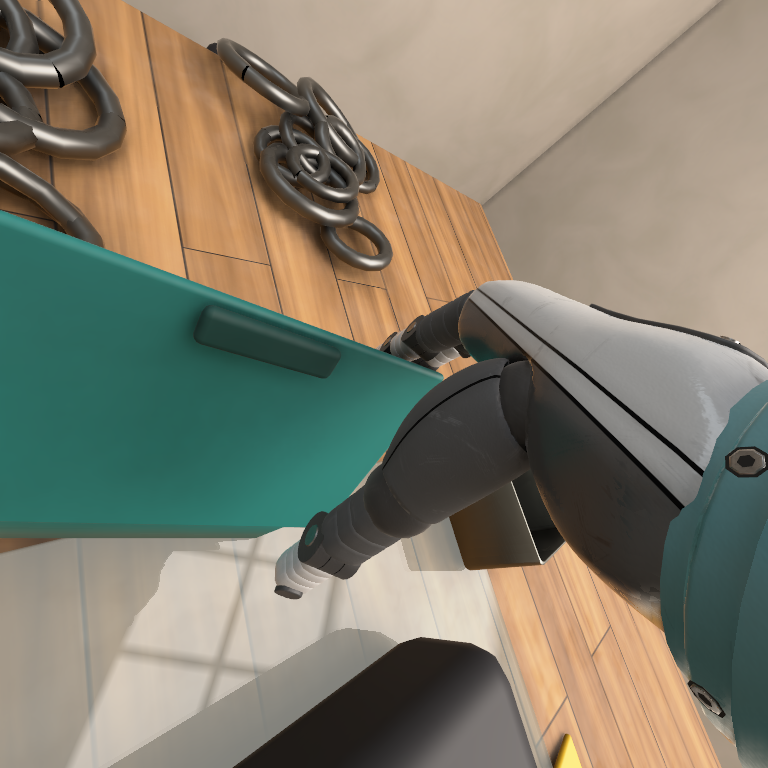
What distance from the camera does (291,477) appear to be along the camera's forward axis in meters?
0.184

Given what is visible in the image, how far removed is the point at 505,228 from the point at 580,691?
257.5cm

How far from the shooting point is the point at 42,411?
0.121 metres

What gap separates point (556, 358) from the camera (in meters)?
0.075

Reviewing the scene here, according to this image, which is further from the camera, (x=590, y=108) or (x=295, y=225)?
(x=590, y=108)

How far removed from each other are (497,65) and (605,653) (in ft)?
7.255

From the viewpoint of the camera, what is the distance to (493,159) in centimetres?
226.4

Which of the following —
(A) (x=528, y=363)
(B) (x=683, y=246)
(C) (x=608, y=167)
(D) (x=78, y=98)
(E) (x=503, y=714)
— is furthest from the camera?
(C) (x=608, y=167)

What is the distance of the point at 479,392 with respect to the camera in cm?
8.4

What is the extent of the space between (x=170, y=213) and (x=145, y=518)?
0.309m

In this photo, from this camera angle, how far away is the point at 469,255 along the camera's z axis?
0.776 metres

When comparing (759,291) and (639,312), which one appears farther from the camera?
(639,312)

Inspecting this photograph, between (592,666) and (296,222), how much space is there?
0.718 metres

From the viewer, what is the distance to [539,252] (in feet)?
7.767

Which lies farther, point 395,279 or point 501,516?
point 395,279

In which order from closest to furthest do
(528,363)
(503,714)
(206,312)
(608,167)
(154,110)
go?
(528,363) < (206,312) < (503,714) < (154,110) < (608,167)

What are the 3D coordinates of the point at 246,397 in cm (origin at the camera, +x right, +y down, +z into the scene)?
(-5.3, 0.5, 14.4)

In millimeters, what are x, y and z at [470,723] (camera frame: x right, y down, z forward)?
(52, 205, 225)

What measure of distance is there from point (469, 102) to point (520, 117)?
14.38 inches

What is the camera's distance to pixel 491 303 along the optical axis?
0.368 feet

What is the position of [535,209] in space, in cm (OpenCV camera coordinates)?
(96.8, -111.5, 237.7)

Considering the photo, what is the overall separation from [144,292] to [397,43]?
195.6 cm

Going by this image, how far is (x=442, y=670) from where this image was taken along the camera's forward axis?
25.1 cm
